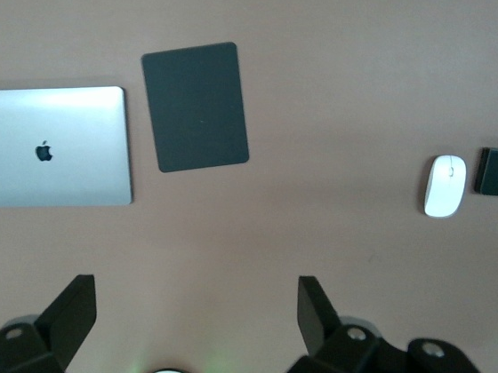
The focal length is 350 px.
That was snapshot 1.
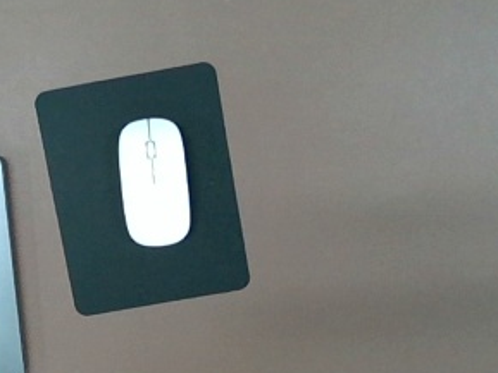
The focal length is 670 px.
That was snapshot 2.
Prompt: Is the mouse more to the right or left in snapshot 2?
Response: Left.

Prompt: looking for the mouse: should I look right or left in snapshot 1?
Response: Right.

